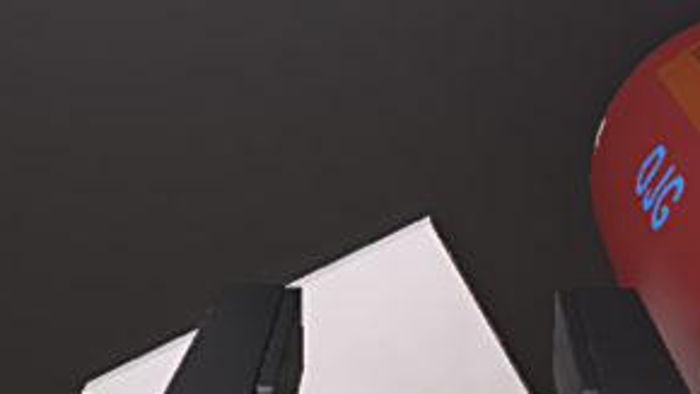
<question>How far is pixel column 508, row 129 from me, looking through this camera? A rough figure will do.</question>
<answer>Approximately 24cm.</answer>
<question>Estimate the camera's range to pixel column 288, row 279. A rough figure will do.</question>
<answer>Approximately 26cm.</answer>
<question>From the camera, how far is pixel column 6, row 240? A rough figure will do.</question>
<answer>Approximately 26cm.</answer>
